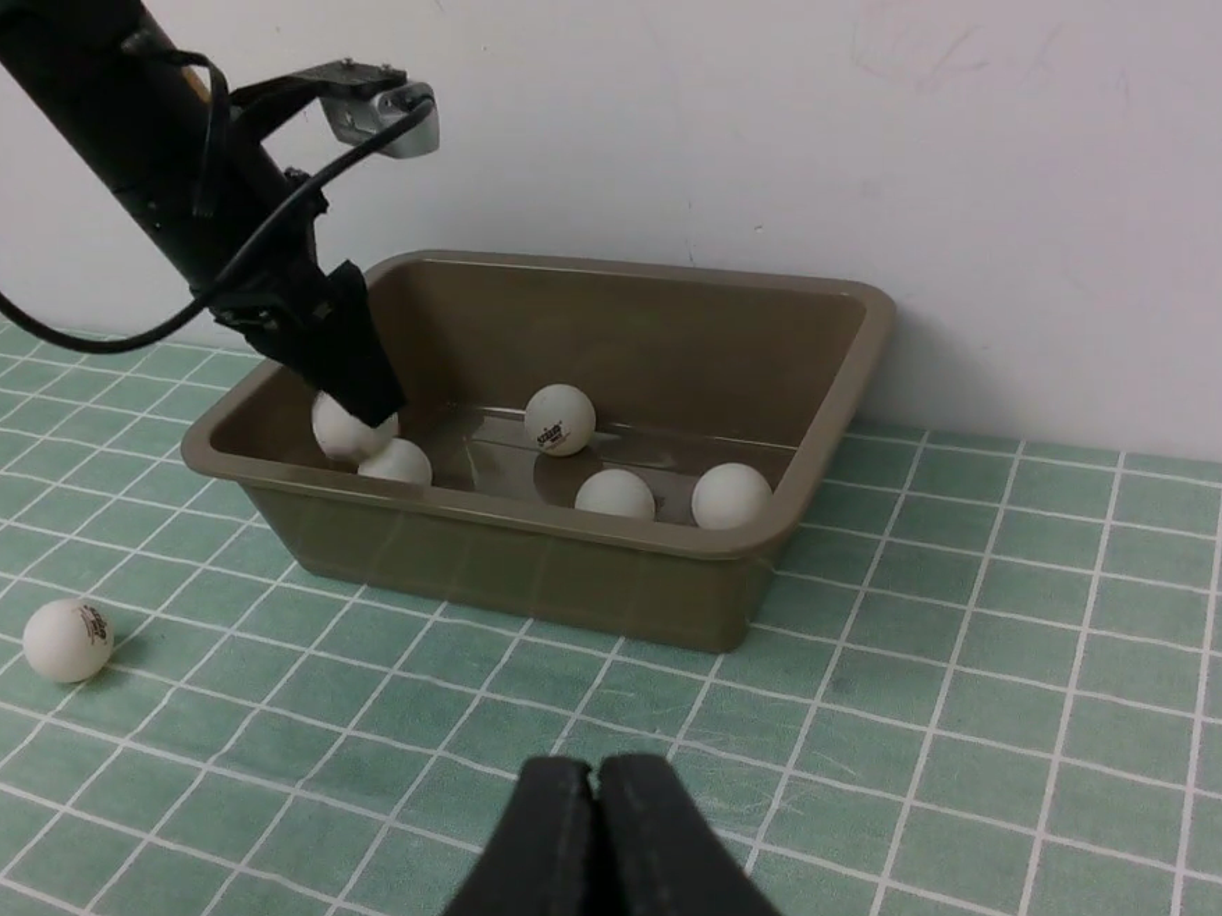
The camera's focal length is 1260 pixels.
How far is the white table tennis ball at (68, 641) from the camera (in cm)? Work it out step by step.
True size ≈ 4.1 cm
Edges: (27, 621), (106, 660)
Apparent size = √((106 − 27)² + (660 − 621)²) = 88 px
Distance from the camera = focal length × true size ÷ apparent size = 1260 × 4.1 ÷ 88 = 58.7 cm
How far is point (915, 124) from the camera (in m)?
0.610
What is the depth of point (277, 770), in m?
0.561
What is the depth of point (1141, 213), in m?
0.591
